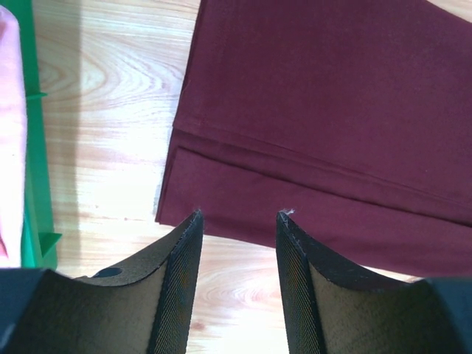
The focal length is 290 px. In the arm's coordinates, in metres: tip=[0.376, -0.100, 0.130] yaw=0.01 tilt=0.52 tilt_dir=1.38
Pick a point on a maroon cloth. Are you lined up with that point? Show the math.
Maroon cloth: pixel (336, 101)
Where the gripper would land: (225, 158)
Offset right in the image ≈ 0.096 m
Offset up in the image ≈ 0.049 m
Image right, in the arm's axes = (cos(yaw), sin(yaw)) = (cos(0.01), sin(0.01)) = (1.000, 0.010)
Image up, in the arm's axes = (-sin(yaw), cos(yaw)) = (-0.010, 1.000)
Move = offset right × image right + offset up × image up = 0.096 × (1.000, 0.010) + 0.049 × (-0.010, 1.000) = (0.096, 0.050) m
Goal = tip + move = (0.376, -0.100) + (0.096, 0.050) = (0.472, -0.050) m
Distance to move = √(0.096² + 0.050²) = 0.108 m
Lined up (within 0.02 m)? 0.108 ≥ 0.02, so no
